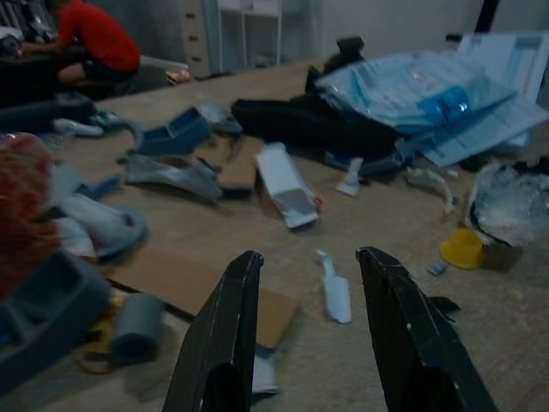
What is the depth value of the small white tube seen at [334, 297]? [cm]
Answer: approx. 25.6 cm
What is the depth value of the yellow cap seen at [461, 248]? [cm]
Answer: approx. 28.0 cm
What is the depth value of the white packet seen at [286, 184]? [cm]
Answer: approx. 33.7 cm
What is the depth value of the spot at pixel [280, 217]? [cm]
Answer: approx. 33.8 cm
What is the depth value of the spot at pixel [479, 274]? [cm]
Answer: approx. 27.2 cm
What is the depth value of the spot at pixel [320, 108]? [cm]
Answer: approx. 45.5 cm
